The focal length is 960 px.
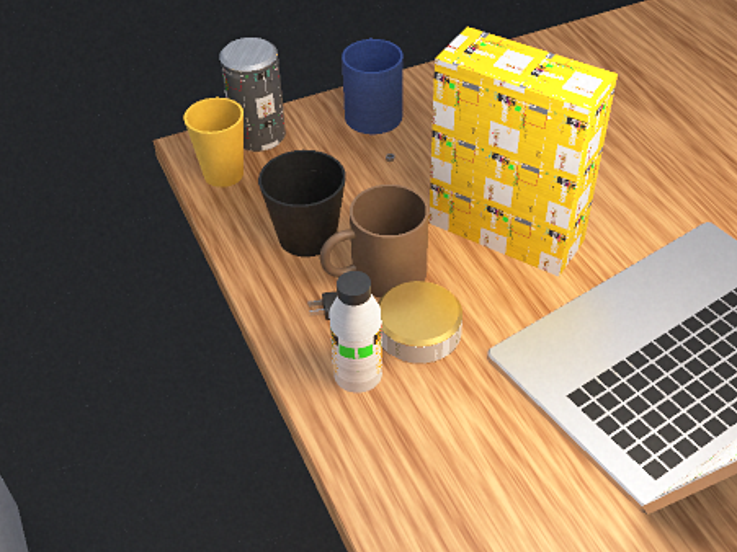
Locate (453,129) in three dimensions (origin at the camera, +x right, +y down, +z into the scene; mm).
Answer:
(85, -146, 956)

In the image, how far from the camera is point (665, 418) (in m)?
0.86

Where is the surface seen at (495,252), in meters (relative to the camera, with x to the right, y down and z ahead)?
(0.138, -0.026, 1.033)

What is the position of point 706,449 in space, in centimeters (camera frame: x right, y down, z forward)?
(29.8, 15.3, 84.0)

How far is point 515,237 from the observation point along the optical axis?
3.293 feet

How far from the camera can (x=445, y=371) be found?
92.2 centimetres

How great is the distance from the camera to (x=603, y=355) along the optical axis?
917 millimetres

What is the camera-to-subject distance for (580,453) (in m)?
0.85

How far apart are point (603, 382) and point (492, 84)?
0.30 m

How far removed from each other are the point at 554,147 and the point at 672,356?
229mm

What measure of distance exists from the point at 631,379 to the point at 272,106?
51.6 cm

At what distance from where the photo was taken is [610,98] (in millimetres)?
900

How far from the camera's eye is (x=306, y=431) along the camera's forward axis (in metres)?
0.88

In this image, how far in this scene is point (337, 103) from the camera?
4.019 feet

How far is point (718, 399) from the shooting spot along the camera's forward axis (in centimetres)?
87.7
